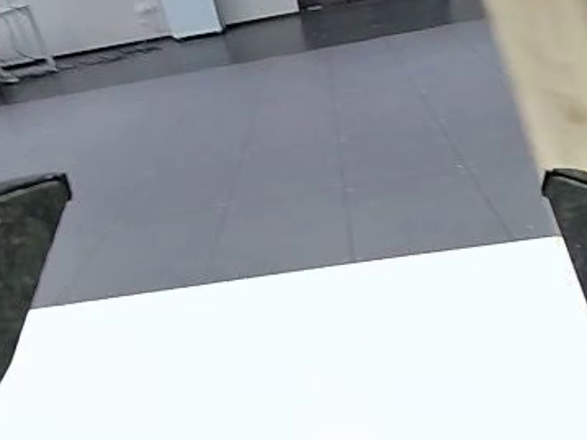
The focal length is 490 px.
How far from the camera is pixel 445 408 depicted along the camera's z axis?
0.30 meters

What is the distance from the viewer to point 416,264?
0.40m

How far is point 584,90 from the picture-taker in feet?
0.34

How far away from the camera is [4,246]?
85 millimetres

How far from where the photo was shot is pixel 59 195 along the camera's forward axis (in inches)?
3.94
